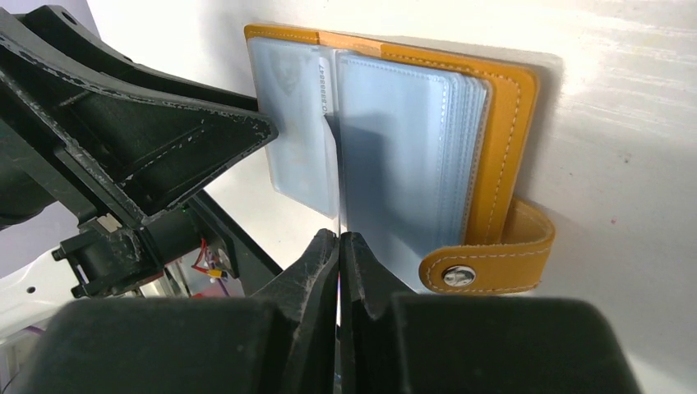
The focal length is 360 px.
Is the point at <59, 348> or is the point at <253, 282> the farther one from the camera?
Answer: point at <253, 282>
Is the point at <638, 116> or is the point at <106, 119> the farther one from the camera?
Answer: point at <106, 119>
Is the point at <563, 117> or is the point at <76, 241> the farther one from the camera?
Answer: point at <76, 241>
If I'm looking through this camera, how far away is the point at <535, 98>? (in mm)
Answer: 96
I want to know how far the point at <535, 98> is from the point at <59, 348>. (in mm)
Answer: 108
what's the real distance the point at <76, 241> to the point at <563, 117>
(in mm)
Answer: 464
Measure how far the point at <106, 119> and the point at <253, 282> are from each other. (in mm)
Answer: 294
